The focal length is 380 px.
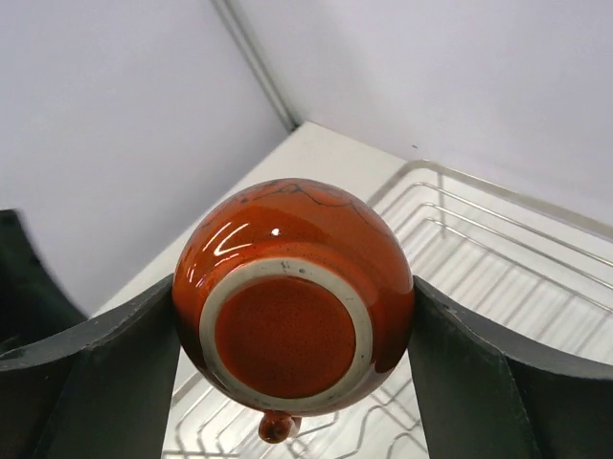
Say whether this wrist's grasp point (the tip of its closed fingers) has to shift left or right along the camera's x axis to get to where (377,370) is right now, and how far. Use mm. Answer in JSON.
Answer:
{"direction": "right", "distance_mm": 26}

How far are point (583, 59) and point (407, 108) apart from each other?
0.227 meters

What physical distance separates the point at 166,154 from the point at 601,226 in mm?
660

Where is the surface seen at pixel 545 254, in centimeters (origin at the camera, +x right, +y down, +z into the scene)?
(25.6, 2.4, 39.8)

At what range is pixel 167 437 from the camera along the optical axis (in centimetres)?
47.0

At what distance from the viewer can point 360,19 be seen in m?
0.433

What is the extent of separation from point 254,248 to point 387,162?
0.529 m

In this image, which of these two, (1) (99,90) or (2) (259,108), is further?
(2) (259,108)

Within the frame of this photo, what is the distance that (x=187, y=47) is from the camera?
642mm

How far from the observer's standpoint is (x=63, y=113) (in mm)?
585

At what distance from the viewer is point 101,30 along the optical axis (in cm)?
56.4

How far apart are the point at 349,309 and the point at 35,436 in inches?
2.85

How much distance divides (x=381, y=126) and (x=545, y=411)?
1.805ft

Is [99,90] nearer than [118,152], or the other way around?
[99,90]

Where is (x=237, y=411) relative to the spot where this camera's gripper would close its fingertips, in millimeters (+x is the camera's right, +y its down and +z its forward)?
(-80, 196, 301)

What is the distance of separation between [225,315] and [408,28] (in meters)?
0.390

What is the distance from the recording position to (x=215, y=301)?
105 millimetres

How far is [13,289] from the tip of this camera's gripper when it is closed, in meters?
0.196

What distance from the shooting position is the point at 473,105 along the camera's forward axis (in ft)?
1.306

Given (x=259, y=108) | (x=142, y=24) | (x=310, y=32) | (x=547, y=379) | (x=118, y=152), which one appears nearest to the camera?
(x=547, y=379)

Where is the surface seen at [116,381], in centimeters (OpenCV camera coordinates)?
(-4.4, 3.5, 8.6)

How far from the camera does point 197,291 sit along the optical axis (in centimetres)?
10.8

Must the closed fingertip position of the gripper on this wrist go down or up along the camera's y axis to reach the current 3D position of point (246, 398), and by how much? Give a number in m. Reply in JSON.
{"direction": "down", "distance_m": 0.031}

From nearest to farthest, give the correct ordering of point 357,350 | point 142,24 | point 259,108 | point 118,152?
1. point 357,350
2. point 142,24
3. point 118,152
4. point 259,108

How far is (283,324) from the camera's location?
10.7 cm

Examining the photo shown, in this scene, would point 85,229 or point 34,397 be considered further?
point 85,229

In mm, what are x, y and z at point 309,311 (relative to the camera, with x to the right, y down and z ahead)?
(1, 22, 106)
